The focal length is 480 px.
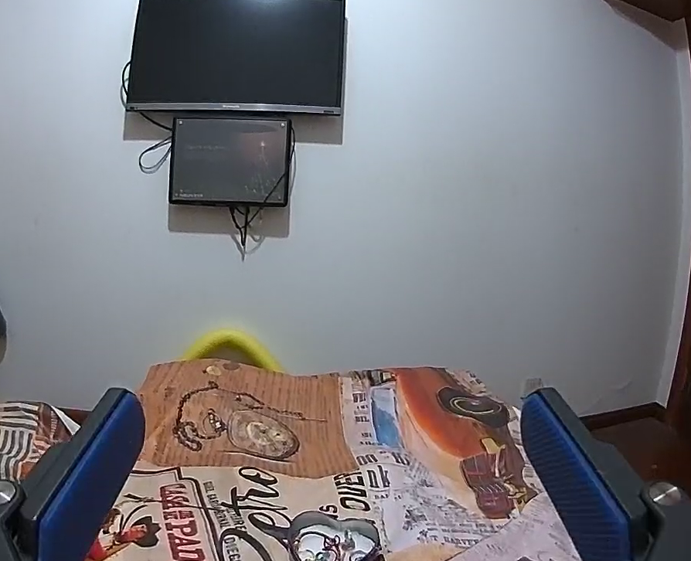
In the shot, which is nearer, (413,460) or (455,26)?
(413,460)

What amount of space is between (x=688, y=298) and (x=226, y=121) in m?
2.164

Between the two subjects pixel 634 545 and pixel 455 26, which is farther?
pixel 455 26

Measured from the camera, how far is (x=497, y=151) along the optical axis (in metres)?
1.682

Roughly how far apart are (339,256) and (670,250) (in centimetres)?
161.5

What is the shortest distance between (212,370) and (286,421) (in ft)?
0.632

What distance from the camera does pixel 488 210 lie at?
170.9 centimetres

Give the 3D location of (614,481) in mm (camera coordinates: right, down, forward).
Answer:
(58, 44, 84)

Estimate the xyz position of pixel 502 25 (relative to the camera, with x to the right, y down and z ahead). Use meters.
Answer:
(0.627, -1.001, 1.613)

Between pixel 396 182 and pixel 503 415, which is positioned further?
pixel 396 182

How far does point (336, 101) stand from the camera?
1490 mm

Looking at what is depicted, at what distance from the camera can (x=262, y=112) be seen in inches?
57.73

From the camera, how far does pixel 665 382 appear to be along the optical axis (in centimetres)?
197.3

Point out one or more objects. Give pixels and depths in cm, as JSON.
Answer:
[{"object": "heart-shaped jewelry box", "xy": [336, 549], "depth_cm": 45.7}, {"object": "TV", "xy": [236, 52], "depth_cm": 140.7}]

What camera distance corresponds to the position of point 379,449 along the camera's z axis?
799 millimetres

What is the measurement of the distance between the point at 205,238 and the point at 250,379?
73.7cm

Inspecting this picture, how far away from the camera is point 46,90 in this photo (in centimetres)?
137.1

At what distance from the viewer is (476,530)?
0.518 meters
